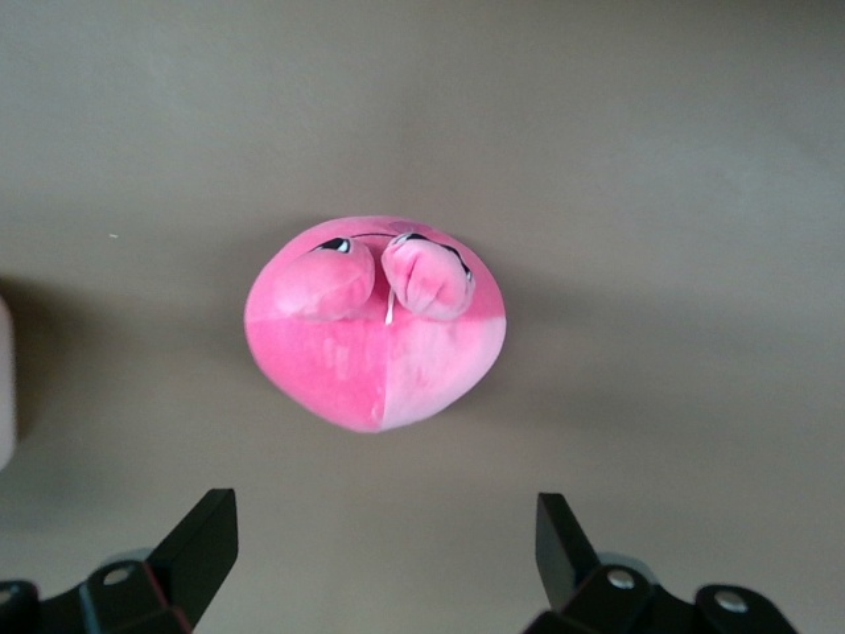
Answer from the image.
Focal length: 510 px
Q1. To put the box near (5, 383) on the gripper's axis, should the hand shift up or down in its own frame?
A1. down

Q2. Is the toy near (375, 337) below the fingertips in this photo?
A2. no

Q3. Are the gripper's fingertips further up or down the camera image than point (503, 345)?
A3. down

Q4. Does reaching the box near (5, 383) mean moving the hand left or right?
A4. left

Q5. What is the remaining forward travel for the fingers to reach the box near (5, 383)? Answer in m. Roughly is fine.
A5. 0.27m

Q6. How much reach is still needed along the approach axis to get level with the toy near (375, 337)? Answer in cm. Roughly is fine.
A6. 16cm

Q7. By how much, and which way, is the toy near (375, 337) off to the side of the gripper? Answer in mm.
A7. left 19mm

